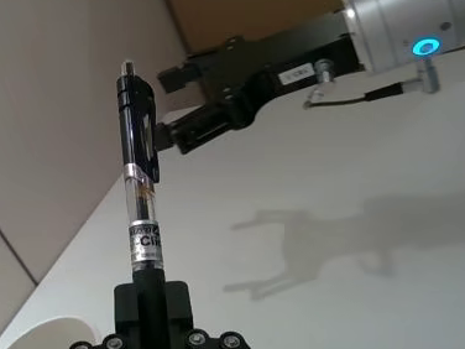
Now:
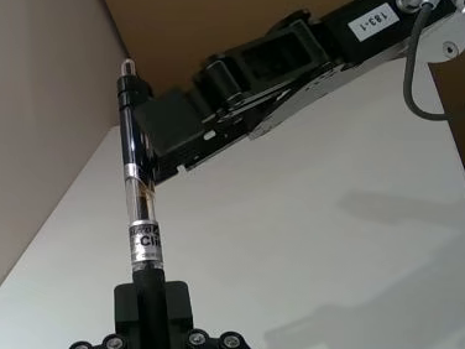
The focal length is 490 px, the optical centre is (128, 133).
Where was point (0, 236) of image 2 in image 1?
[58, 212]
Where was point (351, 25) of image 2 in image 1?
moved
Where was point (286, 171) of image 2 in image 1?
[342, 158]
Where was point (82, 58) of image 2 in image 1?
[139, 43]
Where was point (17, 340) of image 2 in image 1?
[73, 309]
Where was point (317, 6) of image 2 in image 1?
out of view
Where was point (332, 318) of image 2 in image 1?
[382, 305]
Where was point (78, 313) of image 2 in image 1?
hidden
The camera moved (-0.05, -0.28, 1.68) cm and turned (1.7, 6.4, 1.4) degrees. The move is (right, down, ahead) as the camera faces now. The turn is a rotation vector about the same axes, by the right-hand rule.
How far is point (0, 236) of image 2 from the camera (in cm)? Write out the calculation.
Match in image 1: (58, 212)
Lens distortion: small
Without the rotation = (58, 212) rotated by (-1.7, -6.4, -1.4) degrees = (3, 231)
Disparity in y = 231 - 236 = -5 px, too small to triangulate
Depth ≈ 61.4 cm
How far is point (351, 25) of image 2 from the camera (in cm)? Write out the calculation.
Match in image 1: it moved, so can't triangulate
Depth ≈ 19.7 cm
